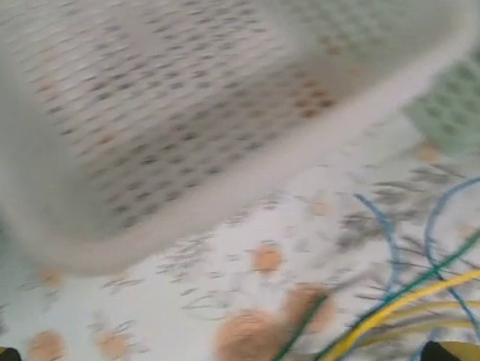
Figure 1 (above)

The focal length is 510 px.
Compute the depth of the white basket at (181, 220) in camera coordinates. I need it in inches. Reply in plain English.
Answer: Looks like 8 inches.
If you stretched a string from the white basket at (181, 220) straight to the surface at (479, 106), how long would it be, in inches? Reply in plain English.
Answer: 8 inches
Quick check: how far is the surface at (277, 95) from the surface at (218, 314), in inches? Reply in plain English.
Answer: I get 6 inches.
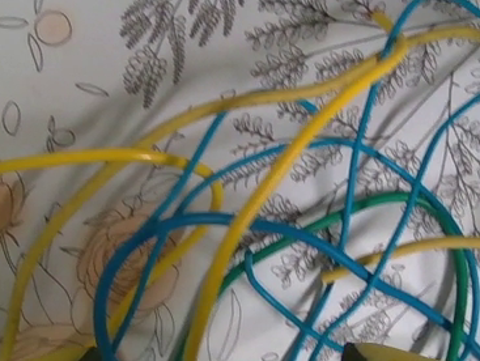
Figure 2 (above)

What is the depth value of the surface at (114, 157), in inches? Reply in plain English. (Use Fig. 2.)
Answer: Its depth is about 5 inches.
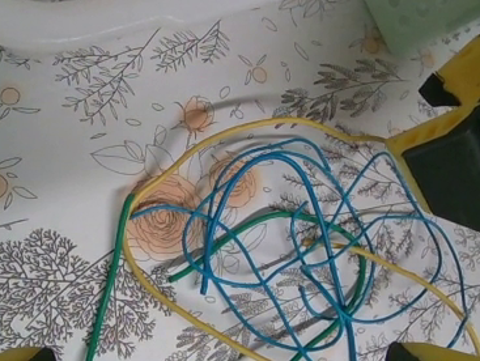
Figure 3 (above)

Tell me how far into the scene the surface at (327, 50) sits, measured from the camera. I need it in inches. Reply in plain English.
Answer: Looks like 12 inches.
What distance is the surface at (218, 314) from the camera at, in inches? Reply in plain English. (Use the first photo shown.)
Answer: Its depth is about 12 inches.
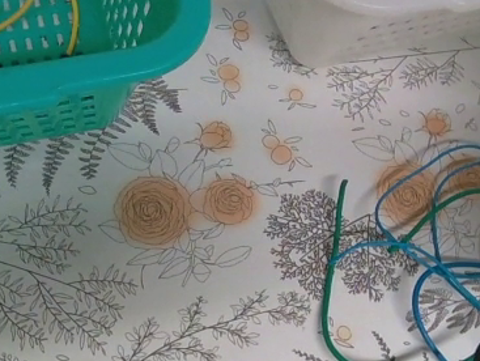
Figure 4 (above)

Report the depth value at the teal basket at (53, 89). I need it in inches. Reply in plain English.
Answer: I'd say 7 inches.
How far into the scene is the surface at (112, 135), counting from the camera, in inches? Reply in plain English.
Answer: Depth: 11 inches.
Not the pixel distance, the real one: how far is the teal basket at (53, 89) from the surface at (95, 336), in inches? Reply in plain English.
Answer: Around 5 inches.
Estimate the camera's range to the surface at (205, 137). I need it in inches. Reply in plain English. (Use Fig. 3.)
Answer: I'd say 10 inches.
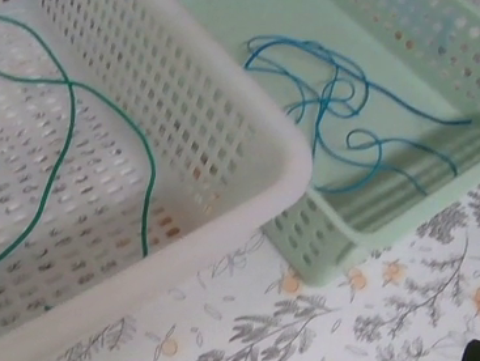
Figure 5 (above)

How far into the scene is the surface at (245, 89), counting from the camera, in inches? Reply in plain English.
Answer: It's 11 inches away.
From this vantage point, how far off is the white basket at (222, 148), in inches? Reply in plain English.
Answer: I'd say 12 inches.
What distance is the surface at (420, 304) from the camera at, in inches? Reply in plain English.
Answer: It's about 14 inches away.
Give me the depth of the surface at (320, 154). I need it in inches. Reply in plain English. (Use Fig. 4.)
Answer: Approximately 12 inches.
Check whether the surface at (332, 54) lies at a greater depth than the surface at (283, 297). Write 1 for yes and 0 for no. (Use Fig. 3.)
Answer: 1
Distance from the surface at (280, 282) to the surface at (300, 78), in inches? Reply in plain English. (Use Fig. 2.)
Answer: It's about 2 inches.
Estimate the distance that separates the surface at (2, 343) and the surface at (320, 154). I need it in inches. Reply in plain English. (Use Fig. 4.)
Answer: My estimate is 8 inches.
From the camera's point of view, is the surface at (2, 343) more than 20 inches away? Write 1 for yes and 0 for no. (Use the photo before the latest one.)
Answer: 0
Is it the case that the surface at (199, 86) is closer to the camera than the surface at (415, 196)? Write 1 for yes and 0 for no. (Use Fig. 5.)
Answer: 1
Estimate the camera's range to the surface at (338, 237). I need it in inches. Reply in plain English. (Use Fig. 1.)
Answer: 13 inches.
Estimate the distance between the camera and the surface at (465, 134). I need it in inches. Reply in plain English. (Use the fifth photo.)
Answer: 18 inches.
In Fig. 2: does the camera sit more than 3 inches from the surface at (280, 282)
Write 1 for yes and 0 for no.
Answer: 1
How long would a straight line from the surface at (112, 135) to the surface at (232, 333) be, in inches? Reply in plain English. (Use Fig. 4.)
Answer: Best guess: 5 inches.
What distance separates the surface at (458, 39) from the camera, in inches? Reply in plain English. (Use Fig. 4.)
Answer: 14 inches.
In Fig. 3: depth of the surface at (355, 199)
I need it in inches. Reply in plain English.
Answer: The camera is 12 inches from the surface at (355, 199).
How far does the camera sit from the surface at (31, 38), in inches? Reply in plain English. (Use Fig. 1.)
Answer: Maybe 14 inches.
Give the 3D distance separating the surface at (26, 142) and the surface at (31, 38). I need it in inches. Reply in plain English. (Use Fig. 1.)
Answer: Roughly 3 inches.
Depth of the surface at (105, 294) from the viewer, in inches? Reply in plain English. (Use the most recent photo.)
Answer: Approximately 8 inches.
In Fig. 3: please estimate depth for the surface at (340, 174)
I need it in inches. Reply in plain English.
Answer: Close to 12 inches.
